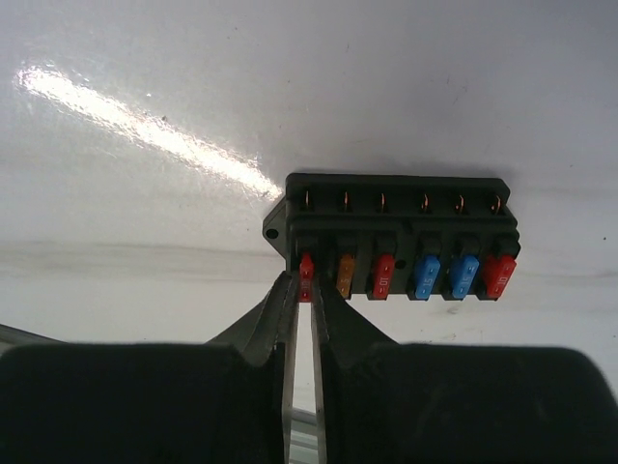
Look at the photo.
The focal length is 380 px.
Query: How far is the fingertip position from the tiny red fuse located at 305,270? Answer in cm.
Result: 0.6 centimeters.
